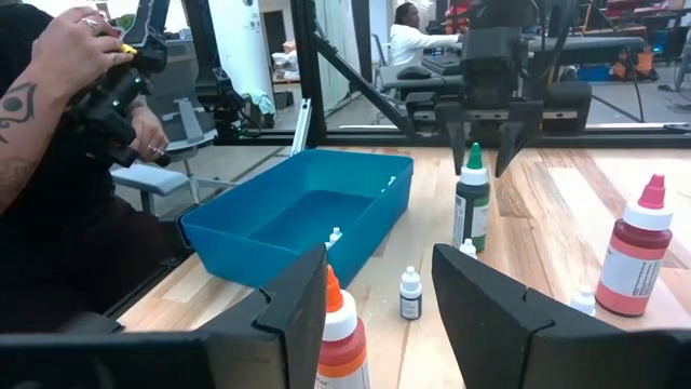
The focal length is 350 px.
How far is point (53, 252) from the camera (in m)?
0.427
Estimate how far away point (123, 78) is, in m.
0.392
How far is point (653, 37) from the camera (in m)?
3.238
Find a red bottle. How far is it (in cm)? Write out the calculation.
Location: (641, 233)
Opposite edges: (614, 312), (662, 176)
Size in pixels = sqrt((662 - 614)^2 + (312 - 176)^2) = 144 px
True size ≈ 11.8 cm
Distance = focal length * true size / size in pixels = 350 * 11.8 / 144 = 28.7 cm
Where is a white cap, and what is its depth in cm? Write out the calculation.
Location: (411, 285)
Opposite edges: (411, 266), (411, 298)
Size in pixels = 298 - 266 = 32 px
True size ≈ 2.7 cm
Distance = focal length * true size / size in pixels = 350 * 2.7 / 32 = 29.5 cm
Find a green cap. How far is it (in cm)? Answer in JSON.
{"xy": [476, 157], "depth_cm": 33.9}
